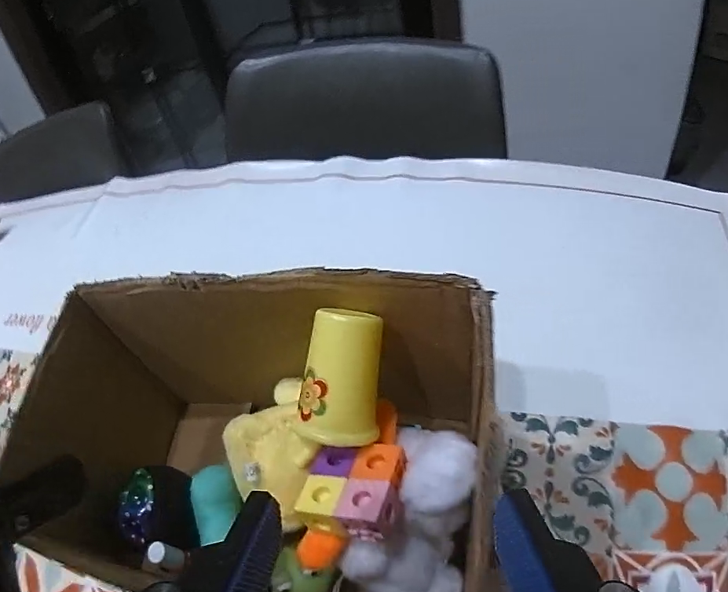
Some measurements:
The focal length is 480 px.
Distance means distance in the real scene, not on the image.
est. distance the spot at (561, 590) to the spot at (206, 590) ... 67 mm
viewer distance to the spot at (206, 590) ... 74 mm
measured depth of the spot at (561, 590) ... 71 mm
